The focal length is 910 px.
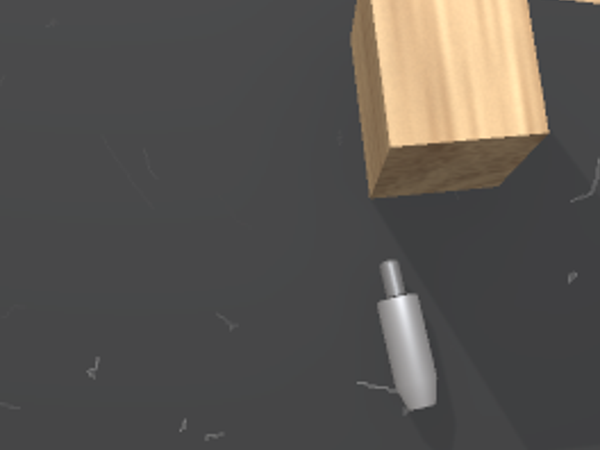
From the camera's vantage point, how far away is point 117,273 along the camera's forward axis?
0.871 feet

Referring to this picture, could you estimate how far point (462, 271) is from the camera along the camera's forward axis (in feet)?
0.875

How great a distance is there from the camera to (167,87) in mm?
276

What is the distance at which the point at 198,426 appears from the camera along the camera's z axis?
25.7 centimetres

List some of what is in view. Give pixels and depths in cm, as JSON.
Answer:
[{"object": "block", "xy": [444, 67], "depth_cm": 22.0}, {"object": "plug", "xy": [407, 342], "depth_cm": 25.1}]

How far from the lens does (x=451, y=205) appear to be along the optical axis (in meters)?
0.270
